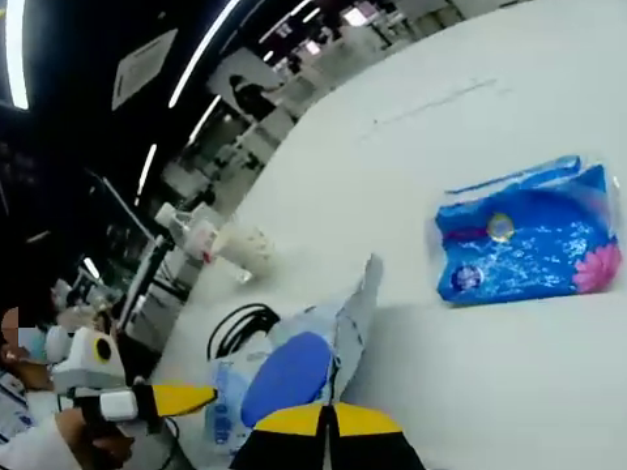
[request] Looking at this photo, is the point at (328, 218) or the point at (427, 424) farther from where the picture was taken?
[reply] The point at (328, 218).
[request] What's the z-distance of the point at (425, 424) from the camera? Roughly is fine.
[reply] 12 centimetres.
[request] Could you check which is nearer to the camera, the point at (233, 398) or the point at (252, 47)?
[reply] The point at (233, 398).
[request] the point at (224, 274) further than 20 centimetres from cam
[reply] Yep.
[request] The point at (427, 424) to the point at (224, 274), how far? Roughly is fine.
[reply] 50 centimetres.
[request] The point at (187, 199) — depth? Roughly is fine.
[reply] 486 centimetres.
